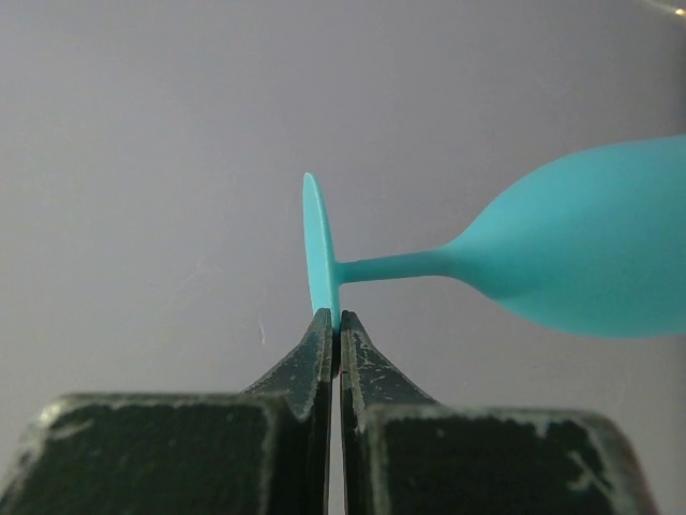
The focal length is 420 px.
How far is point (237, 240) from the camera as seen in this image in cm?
33.1

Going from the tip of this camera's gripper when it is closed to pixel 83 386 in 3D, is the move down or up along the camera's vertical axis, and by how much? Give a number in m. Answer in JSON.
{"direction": "down", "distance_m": 0.070}

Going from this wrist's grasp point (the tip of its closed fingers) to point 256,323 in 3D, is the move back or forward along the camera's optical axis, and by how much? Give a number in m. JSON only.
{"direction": "forward", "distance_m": 0.178}

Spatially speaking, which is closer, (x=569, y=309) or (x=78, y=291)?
(x=569, y=309)

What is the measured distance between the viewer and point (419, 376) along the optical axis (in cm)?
35.8

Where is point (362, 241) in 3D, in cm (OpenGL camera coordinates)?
(1.8, 1.6, -35.9)

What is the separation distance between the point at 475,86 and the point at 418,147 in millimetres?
96

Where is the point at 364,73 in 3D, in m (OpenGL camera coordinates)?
(0.021, 0.170, -0.381)

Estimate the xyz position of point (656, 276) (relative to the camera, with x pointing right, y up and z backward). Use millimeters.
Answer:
(102, -5, -135)

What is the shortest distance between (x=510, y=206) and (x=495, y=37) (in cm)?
35.9

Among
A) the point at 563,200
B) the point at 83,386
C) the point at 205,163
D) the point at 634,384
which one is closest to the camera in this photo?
the point at 563,200

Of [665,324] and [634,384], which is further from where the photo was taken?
[634,384]

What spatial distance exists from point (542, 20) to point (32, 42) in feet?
1.570

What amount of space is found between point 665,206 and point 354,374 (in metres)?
0.117

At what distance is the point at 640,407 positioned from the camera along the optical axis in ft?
1.365

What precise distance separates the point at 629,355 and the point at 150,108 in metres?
0.500

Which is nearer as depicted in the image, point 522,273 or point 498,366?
point 522,273

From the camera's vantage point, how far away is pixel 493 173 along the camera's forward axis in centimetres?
40.4

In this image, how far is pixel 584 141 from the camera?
0.441 m

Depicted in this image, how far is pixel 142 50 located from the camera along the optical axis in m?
0.331

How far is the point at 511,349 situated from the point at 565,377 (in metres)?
0.065

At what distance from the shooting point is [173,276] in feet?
1.034

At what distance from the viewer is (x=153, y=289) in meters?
0.311

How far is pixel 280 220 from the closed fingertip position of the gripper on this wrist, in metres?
0.206

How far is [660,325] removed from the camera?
14.7 centimetres

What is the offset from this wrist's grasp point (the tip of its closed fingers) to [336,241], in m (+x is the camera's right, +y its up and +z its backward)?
(-0.006, 0.034, -0.204)

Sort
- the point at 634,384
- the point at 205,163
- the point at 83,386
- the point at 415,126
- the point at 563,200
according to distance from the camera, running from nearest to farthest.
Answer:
the point at 563,200 < the point at 83,386 < the point at 205,163 < the point at 415,126 < the point at 634,384
